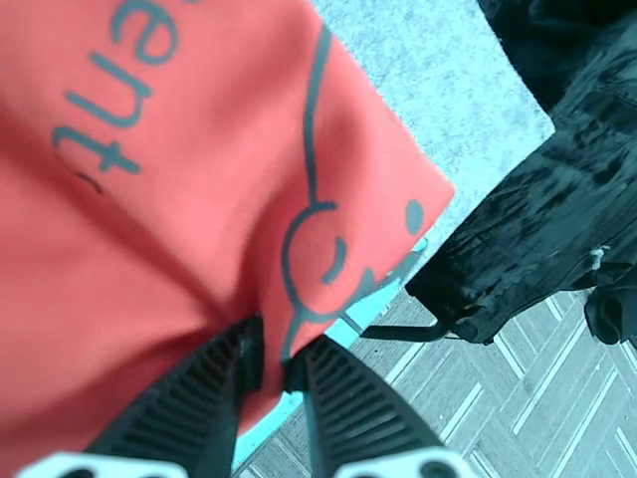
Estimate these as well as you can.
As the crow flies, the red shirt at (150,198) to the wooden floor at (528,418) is 5.4 ft.
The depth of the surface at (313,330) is 0.4 ft.
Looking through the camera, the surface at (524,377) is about 4.7 ft away.
